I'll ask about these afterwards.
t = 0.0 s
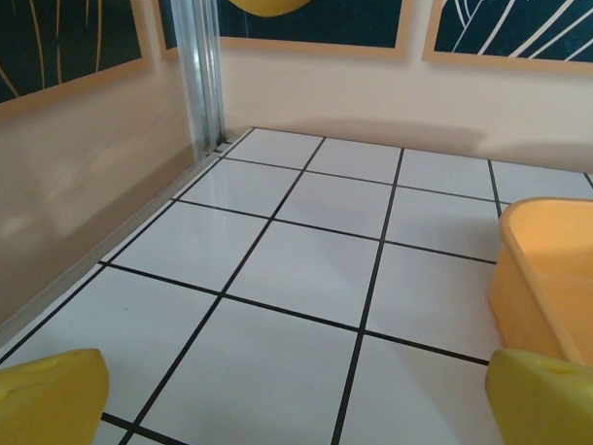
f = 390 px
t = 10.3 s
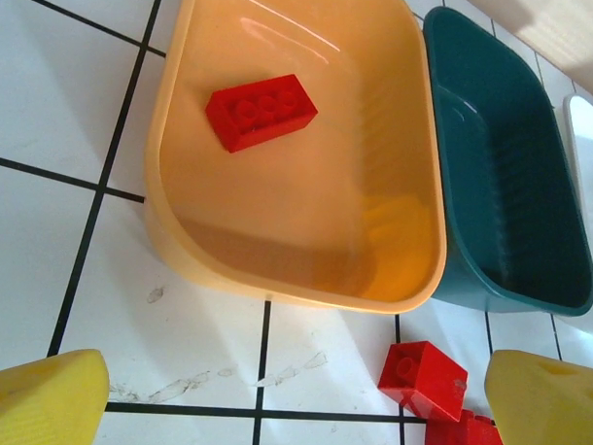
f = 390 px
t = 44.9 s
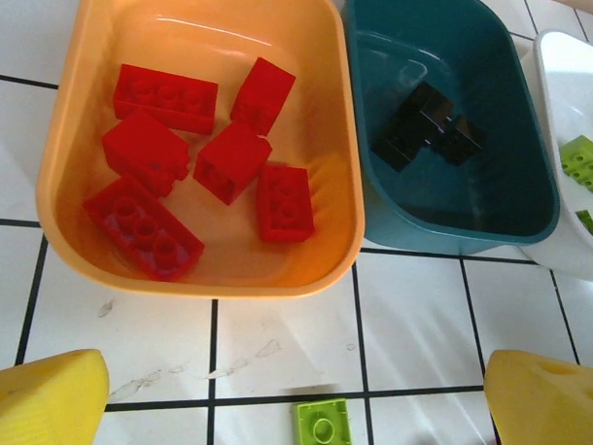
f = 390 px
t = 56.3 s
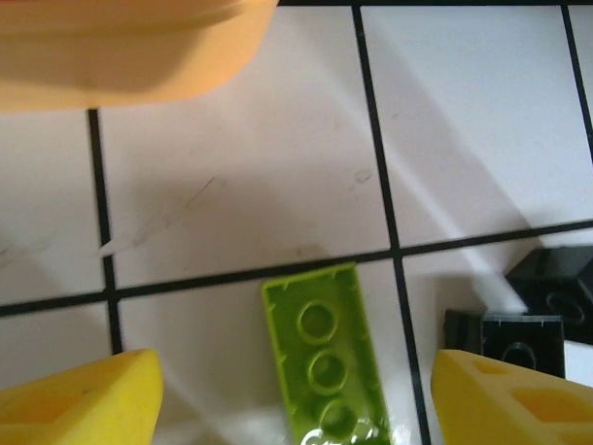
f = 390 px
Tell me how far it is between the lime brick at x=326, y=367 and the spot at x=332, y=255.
3.8 cm

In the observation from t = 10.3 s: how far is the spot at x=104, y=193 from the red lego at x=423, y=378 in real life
20.3 cm

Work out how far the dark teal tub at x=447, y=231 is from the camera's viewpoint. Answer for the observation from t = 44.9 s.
23.5 cm

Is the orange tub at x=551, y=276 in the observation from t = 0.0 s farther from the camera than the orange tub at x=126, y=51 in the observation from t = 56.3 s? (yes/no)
Yes

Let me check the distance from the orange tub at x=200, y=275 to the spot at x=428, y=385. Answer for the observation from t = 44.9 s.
17.3 cm

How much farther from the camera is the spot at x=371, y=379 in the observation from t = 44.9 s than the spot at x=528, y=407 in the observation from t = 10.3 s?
17.4 cm

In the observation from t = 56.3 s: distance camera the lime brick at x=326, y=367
12.3 cm

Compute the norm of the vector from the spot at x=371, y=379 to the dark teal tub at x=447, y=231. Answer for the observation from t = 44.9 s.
10.8 cm

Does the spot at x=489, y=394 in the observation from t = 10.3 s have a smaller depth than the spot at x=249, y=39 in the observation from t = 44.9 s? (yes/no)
Yes

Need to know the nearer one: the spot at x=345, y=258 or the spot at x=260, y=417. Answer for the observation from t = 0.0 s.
The spot at x=260, y=417

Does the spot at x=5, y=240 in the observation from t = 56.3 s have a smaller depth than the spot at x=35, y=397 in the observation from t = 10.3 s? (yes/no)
No

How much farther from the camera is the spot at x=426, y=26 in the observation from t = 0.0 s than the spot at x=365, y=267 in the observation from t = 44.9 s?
12.7 cm

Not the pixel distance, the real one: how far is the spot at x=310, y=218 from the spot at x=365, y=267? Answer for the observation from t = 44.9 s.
6.2 cm

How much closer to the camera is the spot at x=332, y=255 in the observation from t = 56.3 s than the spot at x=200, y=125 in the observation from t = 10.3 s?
9.3 cm

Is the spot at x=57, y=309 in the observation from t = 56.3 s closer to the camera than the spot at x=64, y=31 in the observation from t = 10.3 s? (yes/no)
Yes

